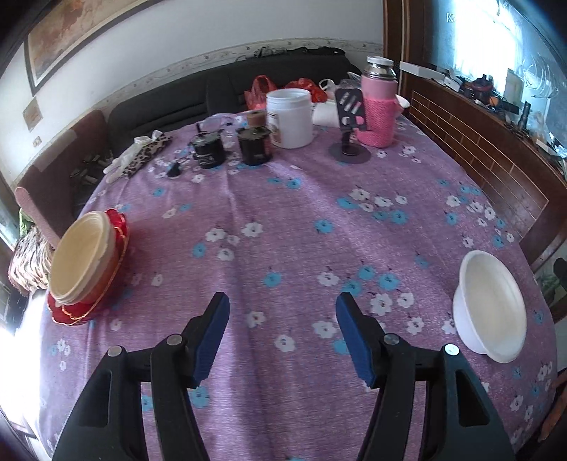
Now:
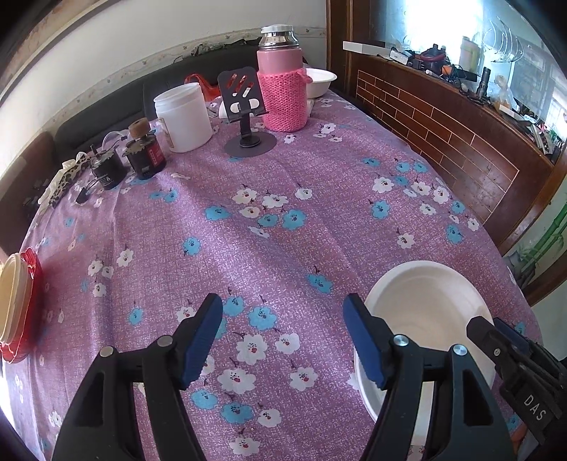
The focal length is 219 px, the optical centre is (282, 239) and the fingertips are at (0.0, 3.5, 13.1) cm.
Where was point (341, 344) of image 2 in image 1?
[439, 300]
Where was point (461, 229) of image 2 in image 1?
[502, 239]
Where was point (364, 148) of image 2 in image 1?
[438, 171]
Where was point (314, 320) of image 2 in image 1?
[424, 282]
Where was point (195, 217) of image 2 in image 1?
[327, 204]
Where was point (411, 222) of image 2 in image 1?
[471, 229]
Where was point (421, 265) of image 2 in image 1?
[483, 254]
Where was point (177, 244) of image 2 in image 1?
[308, 223]
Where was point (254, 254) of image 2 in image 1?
[384, 236]
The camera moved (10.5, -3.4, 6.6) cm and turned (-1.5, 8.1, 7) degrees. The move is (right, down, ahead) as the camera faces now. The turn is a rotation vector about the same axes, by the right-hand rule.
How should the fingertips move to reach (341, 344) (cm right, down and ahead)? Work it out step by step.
In image 1: (439, 300)
Lens distortion: significant, but it mostly cancels in the depth
Corrected for the turn = (439, 300) rotated by (1.5, -8.1, -7) degrees = (401, 273)
Parallax in y = 273 − 344 = -71 px
Pixels from centre = 273 − 239 = 34 px
Depth = (focal length × move down − pixels from centre × move ahead) ÷ parallax = (219 × (-3.4) − 34 × 6.6) ÷ (-71) = (-744.6 − 224.4) ÷ (-71) = -969 ÷ (-71) = 13.6 cm
Right of the camera ≈ 4.1 cm
Down from the camera ≈ 7.4 cm
From the fingertips = (right, down, depth) − fingertips = (4.1, 7.4, 13.6) − (0.0, 3.5, 13.1) = (4.1, 3.9, 0.5) cm
Between the fingers? no
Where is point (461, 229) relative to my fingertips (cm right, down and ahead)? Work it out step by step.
In image 1: (502, 239)
Lens distortion: too large to triangulate
Depth ≈ 18.7 cm
Right of the camera ≈ 20.4 cm
Down from the camera ≈ -1.1 cm
From the fingertips = (right, down, depth) − fingertips = (20.4, -1.1, 18.7) − (0.0, 3.5, 13.1) = (20.4, -4.6, 5.6) cm
Between the fingers? no
